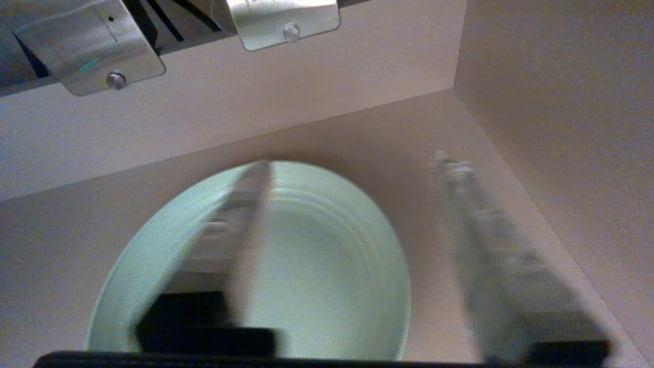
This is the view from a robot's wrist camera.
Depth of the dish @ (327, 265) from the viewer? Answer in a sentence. The camera's distance to the dish @ (327, 265) comes out to 231mm.
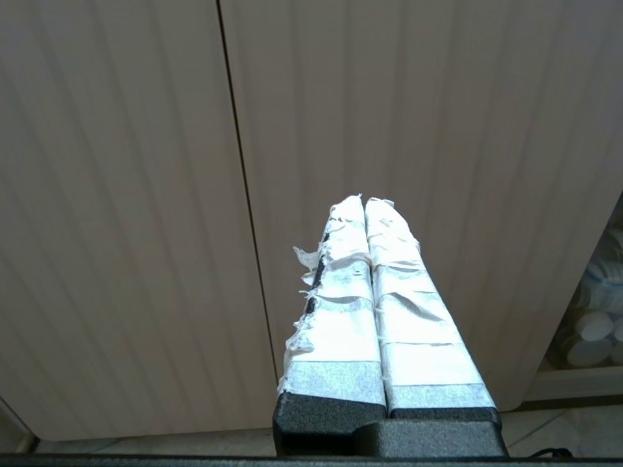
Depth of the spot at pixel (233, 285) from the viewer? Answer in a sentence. The camera's distance to the spot at pixel (233, 285) comes out to 525mm.
